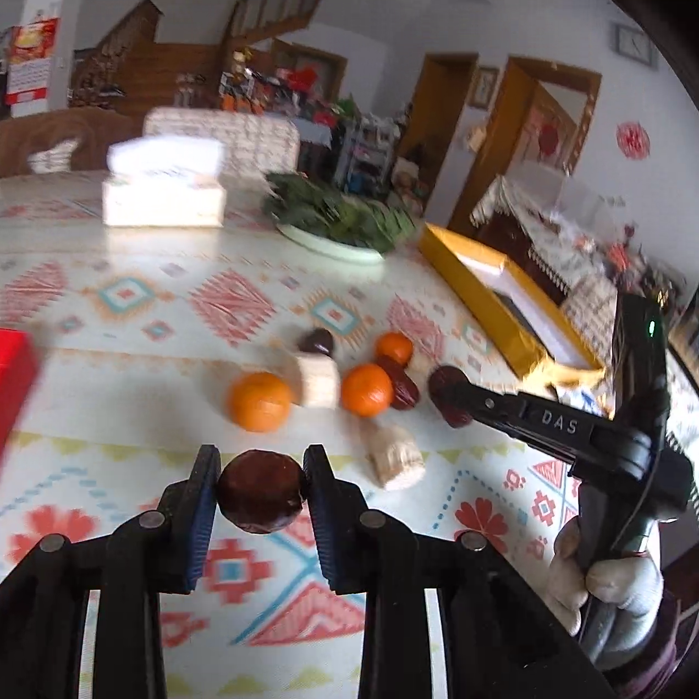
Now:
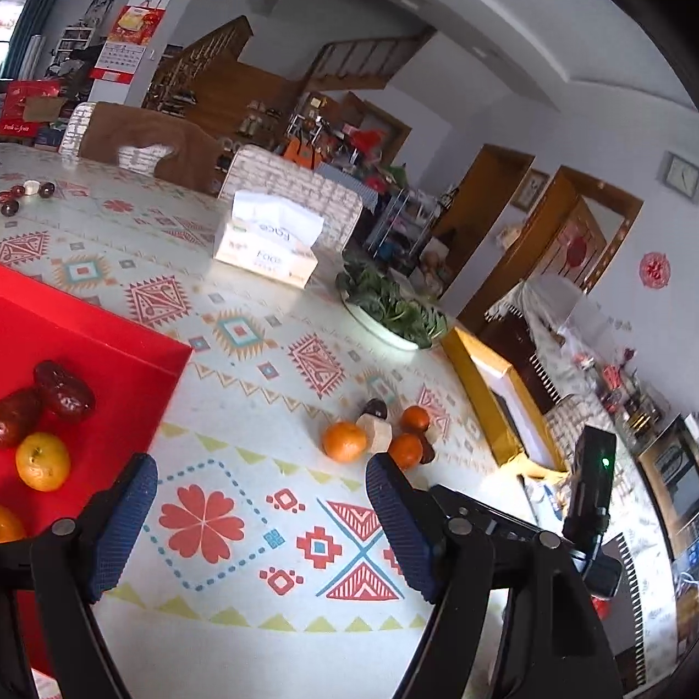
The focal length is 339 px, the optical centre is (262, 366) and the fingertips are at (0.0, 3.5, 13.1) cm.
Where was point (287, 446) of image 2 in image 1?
[176, 425]
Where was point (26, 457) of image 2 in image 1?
out of view
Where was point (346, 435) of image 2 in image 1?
[254, 391]
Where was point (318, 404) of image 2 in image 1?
[229, 356]
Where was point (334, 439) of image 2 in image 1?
[241, 400]
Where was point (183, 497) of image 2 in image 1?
[33, 524]
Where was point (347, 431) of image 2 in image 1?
[252, 385]
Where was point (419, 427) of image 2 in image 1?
[395, 354]
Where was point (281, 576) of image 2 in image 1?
[170, 621]
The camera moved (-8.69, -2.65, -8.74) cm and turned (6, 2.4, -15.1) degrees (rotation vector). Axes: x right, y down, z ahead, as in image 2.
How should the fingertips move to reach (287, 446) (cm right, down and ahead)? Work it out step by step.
In image 1: (176, 425)
Lens distortion: small
With the camera's turn undone = (176, 425) rotated by (-6, -2.4, 15.1) degrees = (141, 435)
Shift in x = 141 - 287 = -146 px
Pixels from centre = 141 - 262 = -121 px
Depth = (focal length * move right - pixels from centre * move ahead) / shift = (339 * (-8.69) - (-121) * (-8.74)) / (-146) = (-2945.91 - 1057.54) / (-146) = -4003.45 / (-146) = 27.4 cm
Right of the camera = (x - centre x) * depth / focal length = (287 - 262) * 27.4 / 339 = 2.0 cm
Down from the camera = (y - centre y) * depth / focal length = (446 - 366) * 27.4 / 339 = 6.5 cm
Offset = (right, down, depth) - fingertips = (2.0, 6.5, 27.4) - (0.0, 3.5, 13.1) = (2.0, 3.0, 14.3) cm
Between the fingers? no
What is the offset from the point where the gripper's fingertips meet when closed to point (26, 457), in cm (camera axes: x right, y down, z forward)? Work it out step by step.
In image 1: out of view, so can't triangulate
Estimated depth: about 14.4 cm
Right of the camera: about -12.6 cm
Down from the camera: about 4.8 cm
Offset = (right, down, depth) - fingertips = (-12.6, 4.8, 14.4) - (0.0, 3.5, 13.1) = (-12.6, 1.3, 1.3) cm
Between the fingers? no
